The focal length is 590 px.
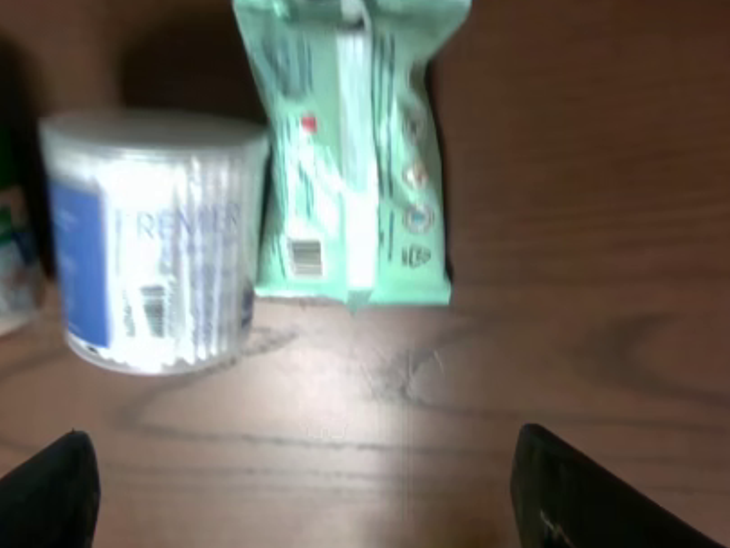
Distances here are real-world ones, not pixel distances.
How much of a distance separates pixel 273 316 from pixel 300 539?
13.5cm

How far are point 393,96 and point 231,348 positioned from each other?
109 mm

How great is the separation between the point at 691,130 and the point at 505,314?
0.101 meters

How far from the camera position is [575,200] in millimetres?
250

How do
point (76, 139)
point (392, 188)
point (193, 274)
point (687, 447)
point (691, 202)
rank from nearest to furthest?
point (76, 139)
point (193, 274)
point (392, 188)
point (691, 202)
point (687, 447)

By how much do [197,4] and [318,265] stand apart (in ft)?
0.380

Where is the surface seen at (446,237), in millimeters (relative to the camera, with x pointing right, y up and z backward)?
(34, 16, -257)

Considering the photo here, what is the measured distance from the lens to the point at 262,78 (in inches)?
8.09

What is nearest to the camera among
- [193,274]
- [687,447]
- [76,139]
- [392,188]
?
[76,139]

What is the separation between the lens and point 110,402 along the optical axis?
0.966 feet

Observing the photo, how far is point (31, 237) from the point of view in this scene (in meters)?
0.237

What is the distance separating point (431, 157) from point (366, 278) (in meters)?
0.055

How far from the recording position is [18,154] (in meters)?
0.248

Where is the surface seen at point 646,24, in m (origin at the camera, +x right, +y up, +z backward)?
(0.102, 0.092, -0.227)

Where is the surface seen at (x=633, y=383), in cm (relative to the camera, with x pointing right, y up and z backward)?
(11.9, -4.9, -27.9)

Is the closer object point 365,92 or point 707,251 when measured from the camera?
point 365,92

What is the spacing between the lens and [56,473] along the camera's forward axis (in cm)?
7.6

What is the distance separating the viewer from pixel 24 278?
0.230 meters

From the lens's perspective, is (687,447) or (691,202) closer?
(691,202)

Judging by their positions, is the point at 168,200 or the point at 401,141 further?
the point at 401,141

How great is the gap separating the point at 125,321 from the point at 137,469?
0.507 feet

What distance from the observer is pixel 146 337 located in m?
0.195

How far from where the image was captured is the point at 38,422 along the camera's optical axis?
30.1 cm
